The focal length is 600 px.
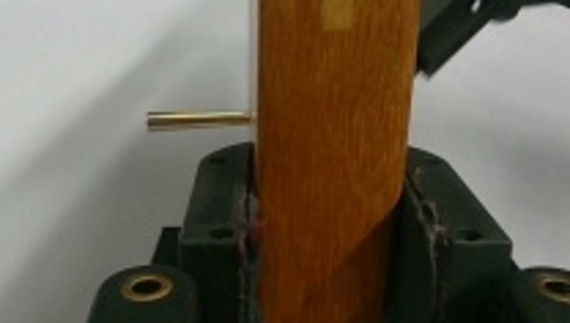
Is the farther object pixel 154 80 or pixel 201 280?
pixel 154 80

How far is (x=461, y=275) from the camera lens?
76mm

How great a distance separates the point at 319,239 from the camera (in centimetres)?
8.7

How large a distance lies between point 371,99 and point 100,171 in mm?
209

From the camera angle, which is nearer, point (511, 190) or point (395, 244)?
point (395, 244)

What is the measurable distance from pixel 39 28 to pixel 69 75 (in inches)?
1.61

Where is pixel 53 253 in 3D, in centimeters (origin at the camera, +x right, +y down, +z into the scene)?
(-9.3, 3.7, 23.6)

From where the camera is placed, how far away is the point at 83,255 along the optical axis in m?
0.238

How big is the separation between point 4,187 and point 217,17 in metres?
0.173

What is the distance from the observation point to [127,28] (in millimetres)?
341

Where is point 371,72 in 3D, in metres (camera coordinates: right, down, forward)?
(0.012, -0.012, 0.084)

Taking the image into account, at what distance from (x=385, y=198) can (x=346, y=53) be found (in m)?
0.022

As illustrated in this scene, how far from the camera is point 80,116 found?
288 mm

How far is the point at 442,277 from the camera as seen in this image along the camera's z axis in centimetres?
7.7

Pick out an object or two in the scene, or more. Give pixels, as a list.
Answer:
- small brass pin [198, 121]

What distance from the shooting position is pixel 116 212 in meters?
0.256

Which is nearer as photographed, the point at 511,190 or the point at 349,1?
the point at 349,1

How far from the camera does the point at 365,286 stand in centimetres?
9.0
